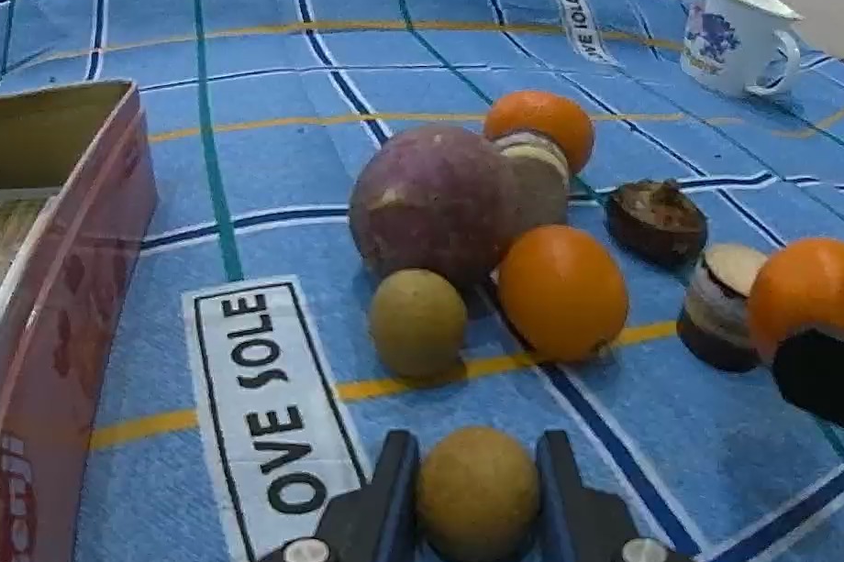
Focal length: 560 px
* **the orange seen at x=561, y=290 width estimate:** 34 millimetres
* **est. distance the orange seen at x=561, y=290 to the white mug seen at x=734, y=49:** 394 millimetres
